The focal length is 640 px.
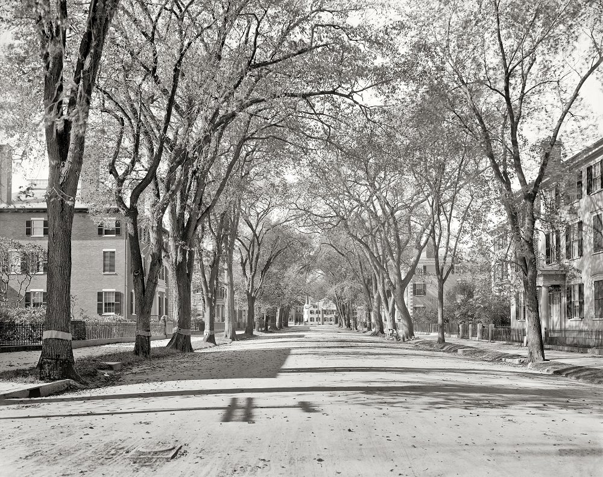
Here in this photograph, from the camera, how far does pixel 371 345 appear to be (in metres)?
35.0

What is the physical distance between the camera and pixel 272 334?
61031 millimetres

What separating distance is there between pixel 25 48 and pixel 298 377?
10.2 m

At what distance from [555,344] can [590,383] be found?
17011mm

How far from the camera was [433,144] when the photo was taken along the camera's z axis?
23594mm

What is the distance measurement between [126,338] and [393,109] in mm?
23556

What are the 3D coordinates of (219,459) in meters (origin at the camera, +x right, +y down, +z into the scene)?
(-0.80, 2.14, 6.15)

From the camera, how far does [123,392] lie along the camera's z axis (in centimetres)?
1236

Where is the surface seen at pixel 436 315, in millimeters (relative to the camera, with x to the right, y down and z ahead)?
(13579, 7746, 64000)

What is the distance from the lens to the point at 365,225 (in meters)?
41.9

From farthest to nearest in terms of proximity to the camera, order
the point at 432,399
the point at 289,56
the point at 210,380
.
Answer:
1. the point at 289,56
2. the point at 210,380
3. the point at 432,399

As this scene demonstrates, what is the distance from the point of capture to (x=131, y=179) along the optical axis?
74.7 ft

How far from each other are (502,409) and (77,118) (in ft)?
25.1

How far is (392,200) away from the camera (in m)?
38.6

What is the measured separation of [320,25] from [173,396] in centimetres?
1222

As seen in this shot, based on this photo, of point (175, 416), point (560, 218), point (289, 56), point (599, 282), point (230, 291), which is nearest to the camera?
point (175, 416)

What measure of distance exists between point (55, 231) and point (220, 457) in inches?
356

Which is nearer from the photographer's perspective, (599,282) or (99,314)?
(599,282)

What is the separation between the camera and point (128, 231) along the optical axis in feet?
71.5

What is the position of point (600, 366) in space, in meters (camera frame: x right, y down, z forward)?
(9.30, 3.99, 19.77)

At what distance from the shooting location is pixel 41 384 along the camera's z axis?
39.5 feet

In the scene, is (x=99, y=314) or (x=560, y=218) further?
(x=99, y=314)

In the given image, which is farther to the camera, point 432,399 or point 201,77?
point 201,77
